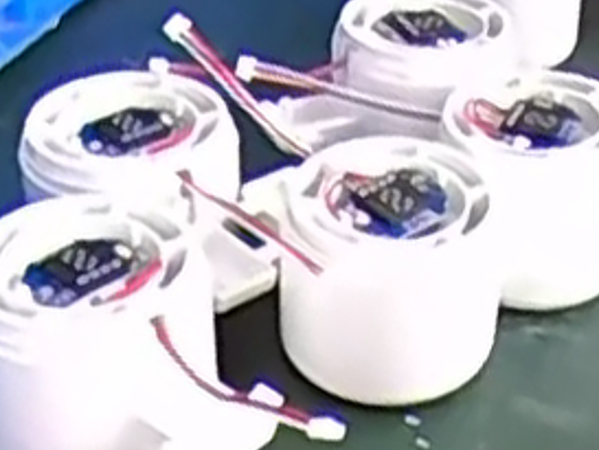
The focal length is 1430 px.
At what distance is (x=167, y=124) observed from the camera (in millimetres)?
405

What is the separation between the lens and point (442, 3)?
1.518 feet

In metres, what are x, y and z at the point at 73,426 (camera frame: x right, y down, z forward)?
(-0.052, 0.047, 0.348)

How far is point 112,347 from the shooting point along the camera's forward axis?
1.110 feet

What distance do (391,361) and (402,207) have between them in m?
0.040

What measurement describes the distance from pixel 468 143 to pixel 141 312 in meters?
0.105

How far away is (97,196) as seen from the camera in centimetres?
37.2

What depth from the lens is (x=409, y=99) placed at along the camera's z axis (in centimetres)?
42.4

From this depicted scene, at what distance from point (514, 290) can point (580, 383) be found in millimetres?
32

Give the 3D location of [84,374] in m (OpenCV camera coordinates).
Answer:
(-0.049, 0.034, 0.339)

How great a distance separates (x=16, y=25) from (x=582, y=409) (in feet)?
0.847

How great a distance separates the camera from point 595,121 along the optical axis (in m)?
0.403

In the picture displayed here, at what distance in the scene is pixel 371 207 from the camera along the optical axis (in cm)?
37.0

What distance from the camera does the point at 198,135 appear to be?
40.5 cm

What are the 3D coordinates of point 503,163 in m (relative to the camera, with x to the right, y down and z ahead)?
(0.055, -0.016, 0.381)

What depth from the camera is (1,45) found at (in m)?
0.514
